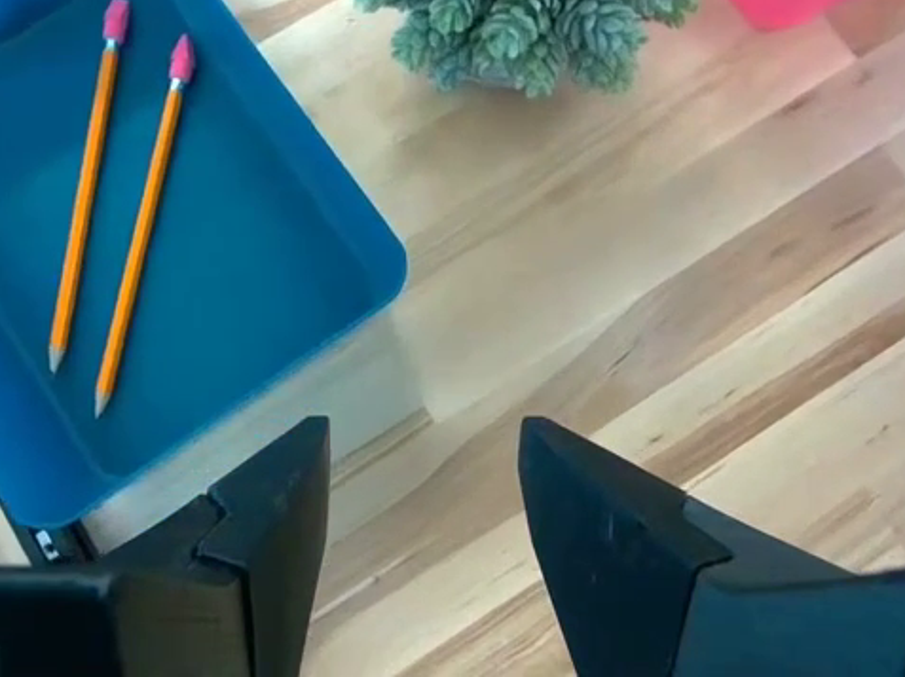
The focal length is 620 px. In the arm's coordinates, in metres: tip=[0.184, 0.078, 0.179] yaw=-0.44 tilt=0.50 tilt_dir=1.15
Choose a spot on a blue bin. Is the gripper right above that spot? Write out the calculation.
Blue bin: at (262, 241)
Going straight down, the gripper lands at: (405, 438)
Gap right in the picture: about -0.072 m
Gap up in the picture: about 0.100 m
Picture right, in the arm's axes = (cos(yaw), sin(yaw)) = (cos(-0.44), sin(-0.44)) = (0.905, -0.426)
Picture up, in the arm's axes = (-sin(yaw), cos(yaw)) = (0.426, 0.905)
Move = gap right * picture right + gap up * picture up = -0.072 * (0.905, -0.426) + 0.100 * (0.426, 0.905) = (-0.023, 0.121) m
New position = tip + move = (0.184, 0.078) + (-0.023, 0.121) = (0.161, 0.199) m
Distance to move = sqrt((-0.023)^2 + 0.121^2) = 0.123 m
Lined up (within 0.02 m)? 0.123 >= 0.02, so no
